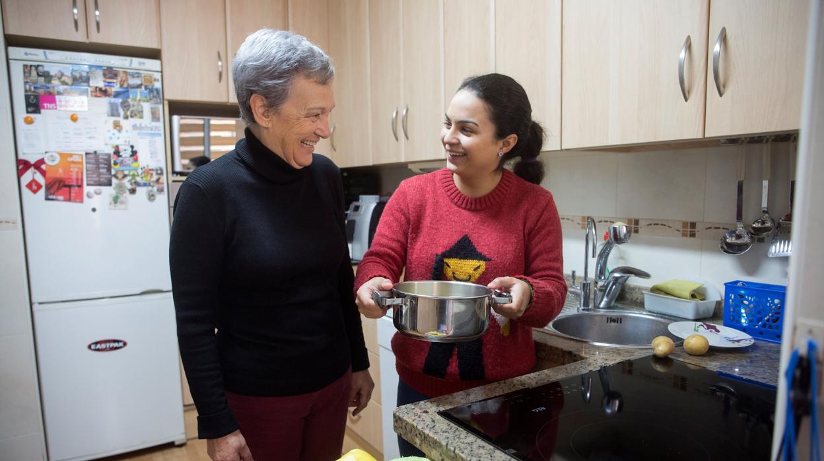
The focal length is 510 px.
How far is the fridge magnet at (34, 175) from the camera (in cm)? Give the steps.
Opposite edges: (36, 160), (36, 193)
Real span ≈ 13.8 cm
Span in the image = 193 − 160 = 33 px
Distance from the camera = focal length × real span ÷ span in the image = 510 × 13.8 ÷ 33 = 213.3 cm
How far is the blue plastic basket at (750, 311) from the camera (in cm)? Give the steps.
Opposite edges: (723, 311), (784, 311)
Real span ≈ 15.5 cm
Span in the image = 784 − 723 = 61 px
Distance from the camera = focal length × real span ÷ span in the image = 510 × 15.5 ÷ 61 = 129.6 cm
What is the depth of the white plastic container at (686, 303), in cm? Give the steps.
Opposite edges: (643, 292), (716, 307)
Real span ≈ 21.5 cm
Span in the image = √((716 − 643)² + (307 − 292)²) = 75 px
Distance from the camera = focal length × real span ÷ span in the image = 510 × 21.5 ÷ 75 = 146.2 cm
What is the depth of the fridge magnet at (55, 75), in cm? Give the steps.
Opposite edges: (42, 74), (71, 74)
Real span ≈ 11.7 cm
Span in the image = 71 − 42 = 29 px
Distance from the camera = focal length × real span ÷ span in the image = 510 × 11.7 ÷ 29 = 205.8 cm
